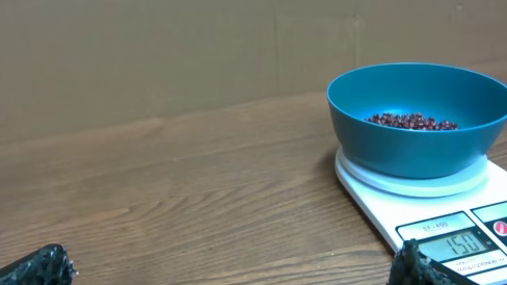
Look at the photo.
[request] how far ahead of the gripper tips is the bowl seen at (452,93) along its axis
[reply] approx. 29.2 cm
[request] What's the remaining forward stroke to the scale seen at (486,226)?
[reply] approx. 15.4 cm
[request] Quick sanity check: is the display seen at (456,245) closer than 60 cm to the end effector tips?
[reply] yes
[request] Is the bowl seen at (452,93) on the left or right of the gripper as seen in the photo?
[reply] right
[request] The scale seen at (486,226): left or right of the hand?
[reply] right
